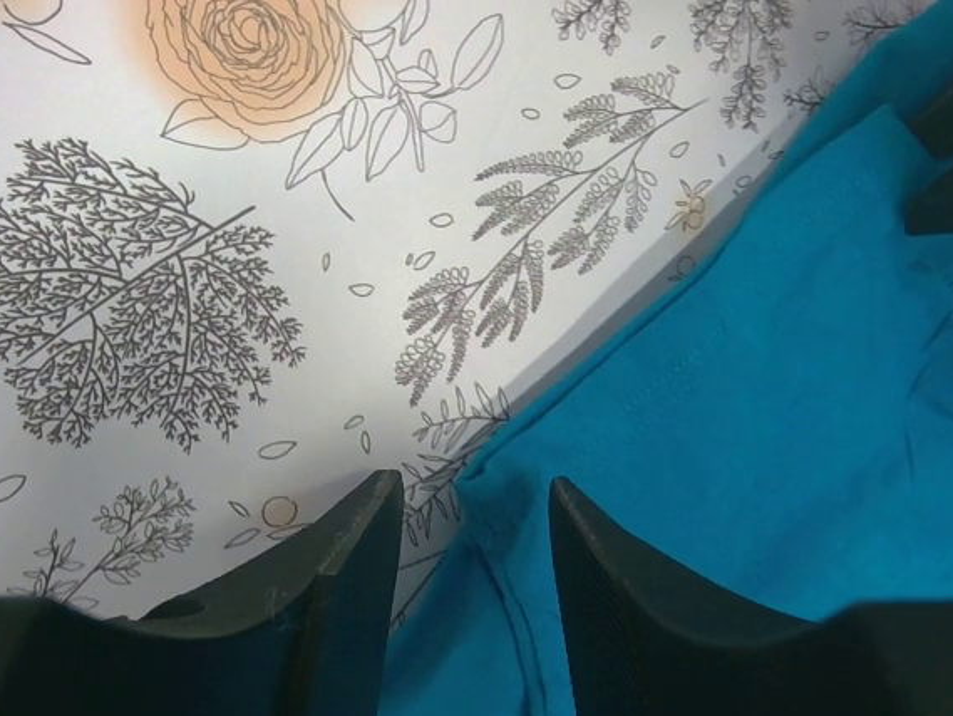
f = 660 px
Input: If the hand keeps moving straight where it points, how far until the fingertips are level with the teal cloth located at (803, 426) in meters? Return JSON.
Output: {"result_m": 0.038}
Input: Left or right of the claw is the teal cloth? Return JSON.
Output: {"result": "right"}
